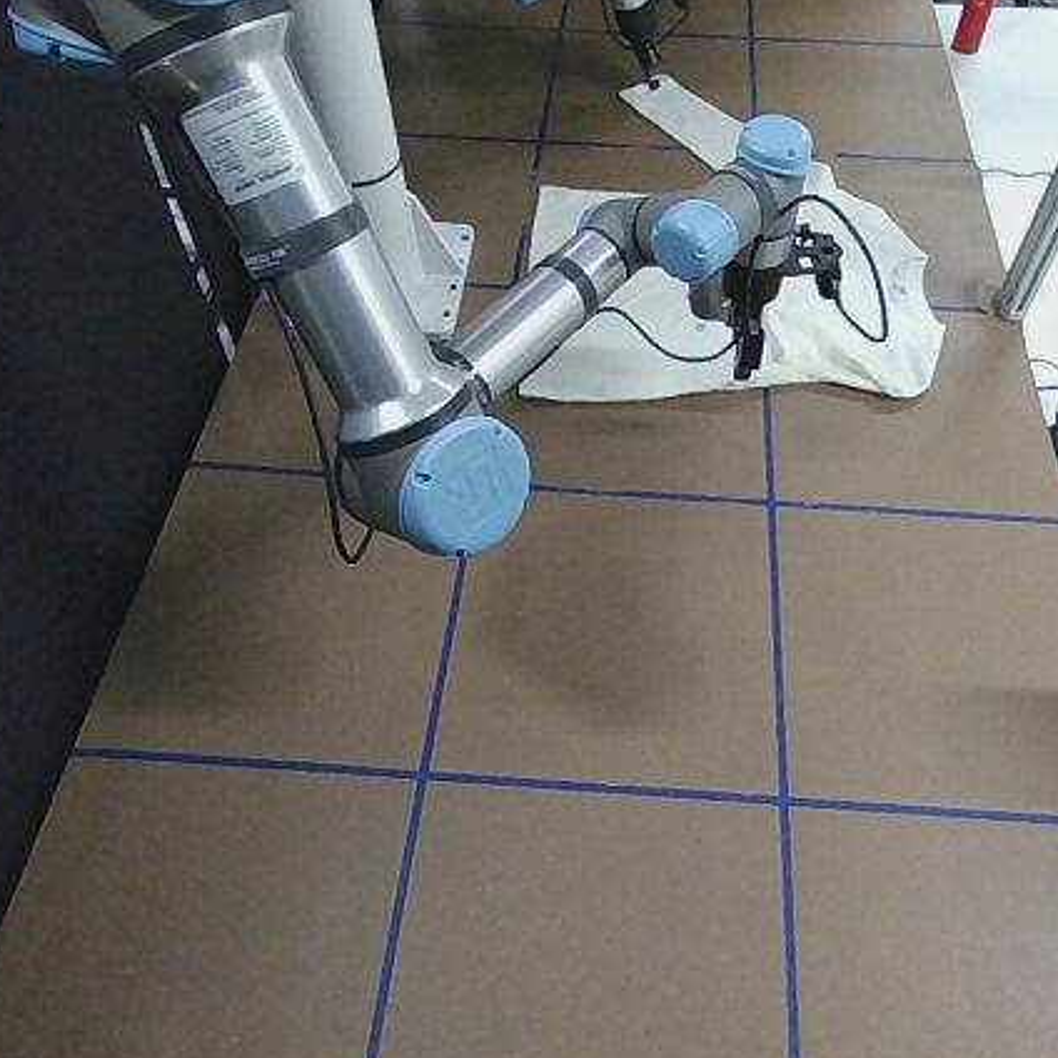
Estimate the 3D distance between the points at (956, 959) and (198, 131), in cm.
97.7
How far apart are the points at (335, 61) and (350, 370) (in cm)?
64.8
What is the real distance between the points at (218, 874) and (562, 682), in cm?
41.5
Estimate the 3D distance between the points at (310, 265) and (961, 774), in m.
0.851
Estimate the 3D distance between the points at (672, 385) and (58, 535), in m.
0.814
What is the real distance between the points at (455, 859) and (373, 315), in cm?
58.9
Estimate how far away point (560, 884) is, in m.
0.954
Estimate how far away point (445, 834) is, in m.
0.982
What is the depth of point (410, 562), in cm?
118.3
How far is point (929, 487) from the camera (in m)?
1.252
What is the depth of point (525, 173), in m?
1.653
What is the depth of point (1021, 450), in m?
1.288
